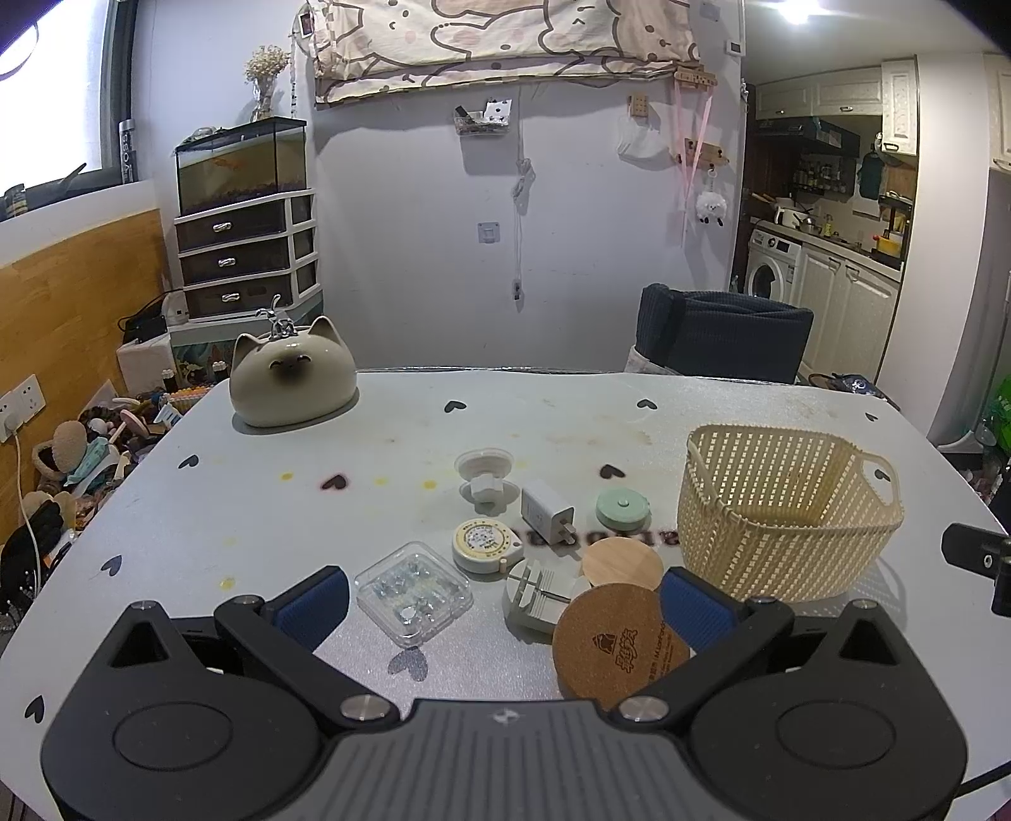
[request] Quick check: how far is the cat-shaped ceramic jar at x=291, y=377 from the light wooden coaster at x=623, y=563 in inches? Number only.
[reply] 17.4
[request] Quick check: how far is the white charger plug at x=547, y=510 from the cork coaster at x=617, y=645 in inches? Number only.
[reply] 5.3
[request] Quick check: how far is the green round disc at x=623, y=509 from the cream woven basket at x=787, y=515 in inches? Number only.
[reply] 7.1
[request] Quick check: how far is the white suction hook at x=484, y=474 from the round tape measure at x=484, y=545 in inches? Number only.
[reply] 3.2
[request] How long is the white charger plug at x=547, y=510 from one end to the other in inches? Number only.
[reply] 2.5
